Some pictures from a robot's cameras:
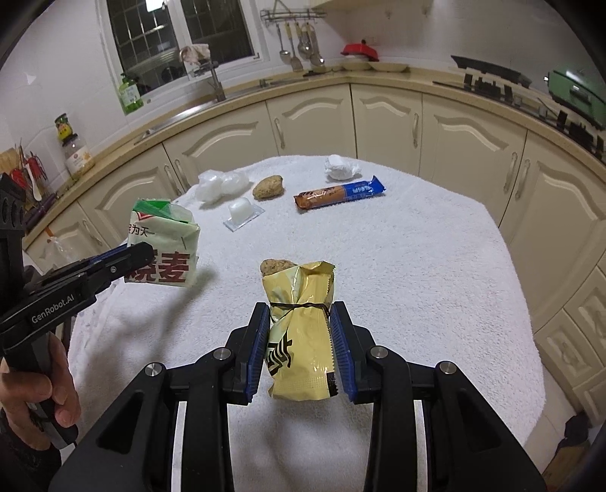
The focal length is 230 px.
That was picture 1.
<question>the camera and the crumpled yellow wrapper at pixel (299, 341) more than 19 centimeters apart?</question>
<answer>No.</answer>
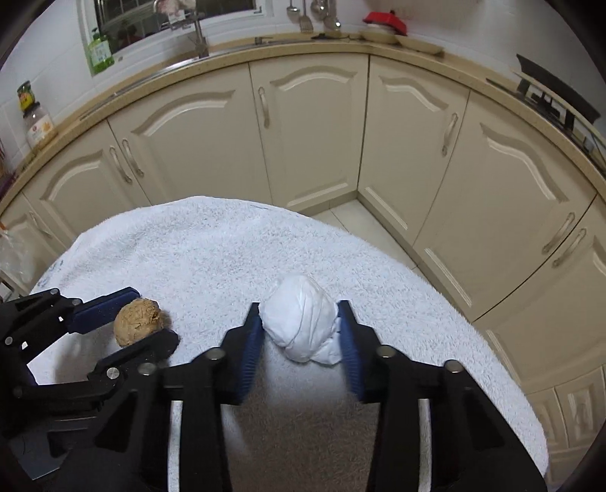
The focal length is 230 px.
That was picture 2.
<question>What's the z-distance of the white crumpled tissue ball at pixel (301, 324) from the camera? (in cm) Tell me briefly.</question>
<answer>Close to 10.2 centimeters.</answer>
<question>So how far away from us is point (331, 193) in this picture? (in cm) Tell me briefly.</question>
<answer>Looks like 105.2 centimeters.</answer>
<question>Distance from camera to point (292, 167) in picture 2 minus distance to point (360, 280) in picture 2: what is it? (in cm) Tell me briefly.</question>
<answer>Around 71.4 centimeters deeper.</answer>
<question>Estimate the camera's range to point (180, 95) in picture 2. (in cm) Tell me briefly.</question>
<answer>48.5 centimeters or so.</answer>
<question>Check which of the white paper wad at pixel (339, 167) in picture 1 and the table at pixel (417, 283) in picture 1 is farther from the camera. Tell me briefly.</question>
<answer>The white paper wad.</answer>
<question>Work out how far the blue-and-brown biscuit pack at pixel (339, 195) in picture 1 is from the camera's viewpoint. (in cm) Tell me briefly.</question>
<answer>I'd estimate 27.7 centimeters.</answer>
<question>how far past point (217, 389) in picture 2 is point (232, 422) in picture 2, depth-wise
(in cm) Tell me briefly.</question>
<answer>2.6 centimeters.</answer>
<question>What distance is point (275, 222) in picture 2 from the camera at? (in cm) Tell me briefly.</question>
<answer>It's 16.7 centimeters away.</answer>
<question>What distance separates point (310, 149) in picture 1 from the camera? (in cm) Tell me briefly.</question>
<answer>102.1 centimeters or so.</answer>
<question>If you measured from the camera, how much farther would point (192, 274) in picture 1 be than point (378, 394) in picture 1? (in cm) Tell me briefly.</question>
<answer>13.5 centimeters behind.</answer>
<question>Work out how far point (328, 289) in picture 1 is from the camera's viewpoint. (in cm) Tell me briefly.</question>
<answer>It's roughly 12.2 centimeters from the lens.</answer>
